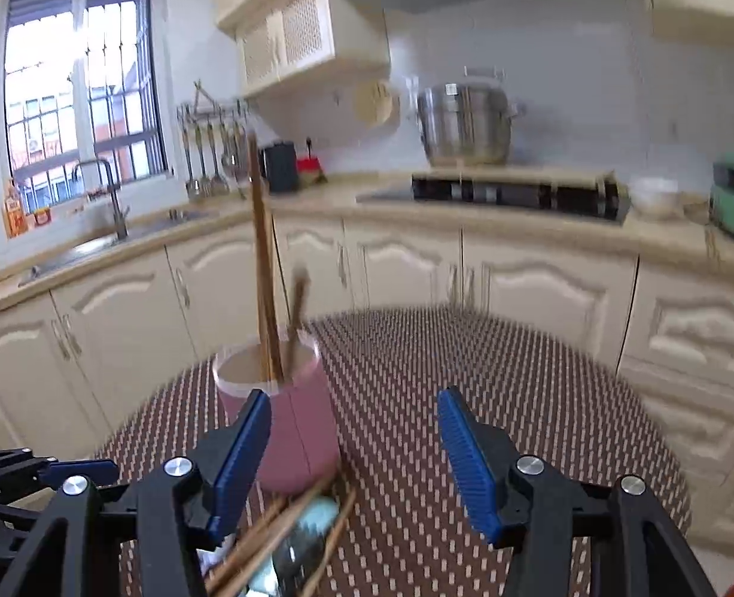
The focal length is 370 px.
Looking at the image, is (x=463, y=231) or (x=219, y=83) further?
(x=219, y=83)

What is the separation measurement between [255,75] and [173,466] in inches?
75.55

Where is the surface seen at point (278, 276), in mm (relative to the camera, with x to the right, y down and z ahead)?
(-349, -88, 1430)

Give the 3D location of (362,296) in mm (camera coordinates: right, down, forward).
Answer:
(-15, -8, 1143)

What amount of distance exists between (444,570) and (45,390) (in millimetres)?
1253

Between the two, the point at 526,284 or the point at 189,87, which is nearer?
the point at 526,284

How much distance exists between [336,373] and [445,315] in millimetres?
195

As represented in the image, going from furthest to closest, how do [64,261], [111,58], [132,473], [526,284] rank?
[111,58] > [64,261] > [526,284] > [132,473]

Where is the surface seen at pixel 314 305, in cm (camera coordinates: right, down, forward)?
(-19.3, 2.6, 134.6)

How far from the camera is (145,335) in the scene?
3.510 feet

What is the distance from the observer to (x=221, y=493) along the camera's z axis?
0.218ft

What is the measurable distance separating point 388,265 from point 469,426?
0.933m

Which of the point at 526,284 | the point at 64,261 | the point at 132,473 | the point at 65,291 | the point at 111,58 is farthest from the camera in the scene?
the point at 111,58

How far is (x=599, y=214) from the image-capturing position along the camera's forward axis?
710 millimetres

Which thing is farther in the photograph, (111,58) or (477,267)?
(111,58)

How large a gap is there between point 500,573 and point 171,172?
6.187 feet

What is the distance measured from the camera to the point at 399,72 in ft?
4.460

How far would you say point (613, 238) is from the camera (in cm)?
57.0

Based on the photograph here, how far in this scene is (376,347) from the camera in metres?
0.471

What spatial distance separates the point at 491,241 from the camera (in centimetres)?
76.9

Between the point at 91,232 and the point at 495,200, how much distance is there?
159.1 centimetres

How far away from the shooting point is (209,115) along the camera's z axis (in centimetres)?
155.7

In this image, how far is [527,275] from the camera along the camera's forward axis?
2.417 ft
